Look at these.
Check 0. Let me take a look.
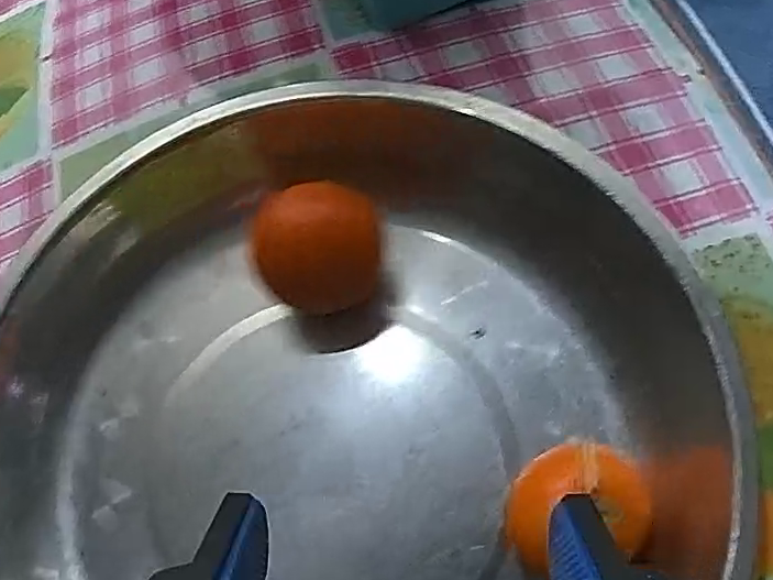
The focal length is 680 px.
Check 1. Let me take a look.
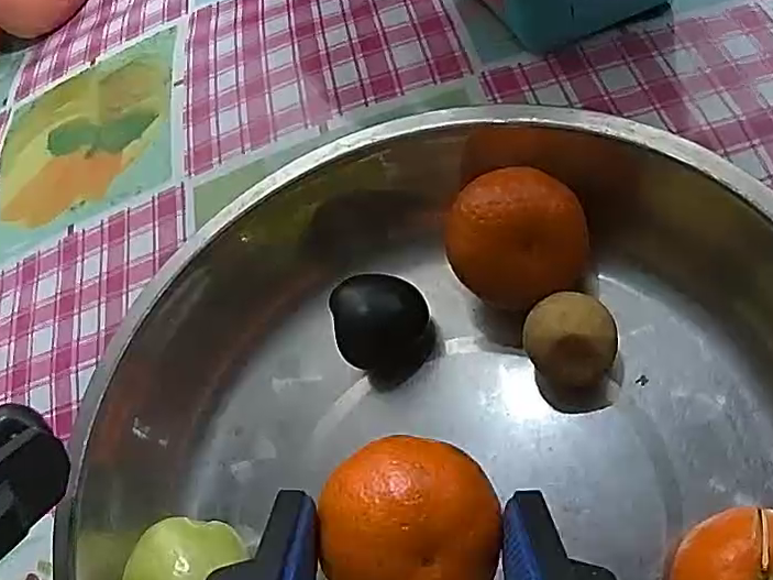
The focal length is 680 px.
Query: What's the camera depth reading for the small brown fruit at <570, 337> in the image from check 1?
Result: Approximately 16.8 centimetres.
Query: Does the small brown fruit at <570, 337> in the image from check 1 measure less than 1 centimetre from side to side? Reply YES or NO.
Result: NO.
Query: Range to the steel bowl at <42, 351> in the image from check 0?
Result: Approximately 20.0 centimetres.
